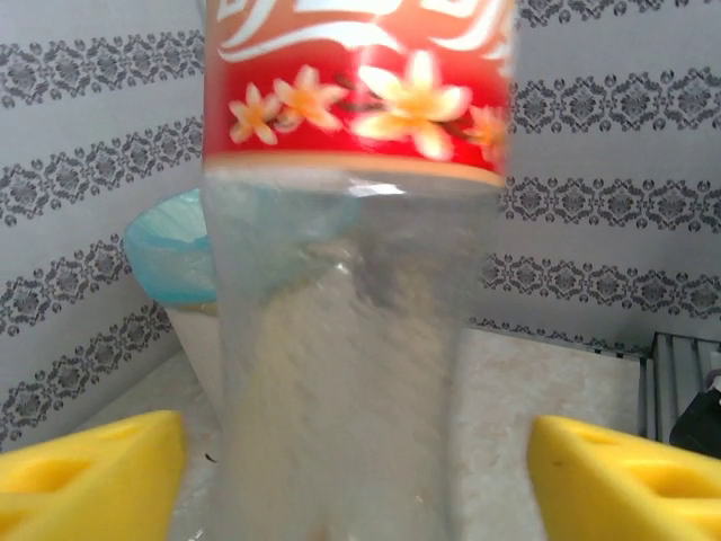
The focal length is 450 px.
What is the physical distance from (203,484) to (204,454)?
0.047m

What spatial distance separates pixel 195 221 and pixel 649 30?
0.606 meters

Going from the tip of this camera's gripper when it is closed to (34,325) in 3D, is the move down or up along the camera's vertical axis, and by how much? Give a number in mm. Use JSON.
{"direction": "down", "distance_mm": 36}

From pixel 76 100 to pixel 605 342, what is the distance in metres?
0.879

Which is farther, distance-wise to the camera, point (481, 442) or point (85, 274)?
point (85, 274)

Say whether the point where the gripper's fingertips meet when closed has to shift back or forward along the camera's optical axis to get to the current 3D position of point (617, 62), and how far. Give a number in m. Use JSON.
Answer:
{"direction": "forward", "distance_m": 0.445}

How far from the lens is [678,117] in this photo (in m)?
0.533

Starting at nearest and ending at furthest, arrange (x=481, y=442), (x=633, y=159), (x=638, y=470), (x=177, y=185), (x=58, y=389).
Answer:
(x=638, y=470)
(x=481, y=442)
(x=633, y=159)
(x=58, y=389)
(x=177, y=185)

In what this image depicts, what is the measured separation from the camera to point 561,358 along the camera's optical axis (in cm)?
64.6

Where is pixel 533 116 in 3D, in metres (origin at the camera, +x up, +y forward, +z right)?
(0.220, 0.614, 0.252)

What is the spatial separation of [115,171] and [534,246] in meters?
0.663

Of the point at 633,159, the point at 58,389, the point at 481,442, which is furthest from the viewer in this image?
the point at 58,389

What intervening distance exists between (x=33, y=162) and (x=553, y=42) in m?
0.698

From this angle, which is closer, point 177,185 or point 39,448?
point 39,448

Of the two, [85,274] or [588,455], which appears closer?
[588,455]

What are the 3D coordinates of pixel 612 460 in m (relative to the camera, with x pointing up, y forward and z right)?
(-0.030, 0.071, 0.042)

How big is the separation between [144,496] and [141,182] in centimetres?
73.4

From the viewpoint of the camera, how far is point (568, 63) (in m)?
0.565

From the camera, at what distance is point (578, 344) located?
739 millimetres

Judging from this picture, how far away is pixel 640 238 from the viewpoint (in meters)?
0.617

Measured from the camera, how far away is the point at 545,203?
2.166 feet

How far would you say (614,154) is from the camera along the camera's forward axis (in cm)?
58.6

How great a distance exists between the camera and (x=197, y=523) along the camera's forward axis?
1.614ft

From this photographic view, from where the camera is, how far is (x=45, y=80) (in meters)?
0.581

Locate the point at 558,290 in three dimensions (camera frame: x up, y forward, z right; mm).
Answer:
(-26, 713, 332)

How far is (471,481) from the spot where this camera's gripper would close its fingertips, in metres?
0.464

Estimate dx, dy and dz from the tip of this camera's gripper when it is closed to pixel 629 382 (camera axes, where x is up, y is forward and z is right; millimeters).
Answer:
(-111, 495, 370)
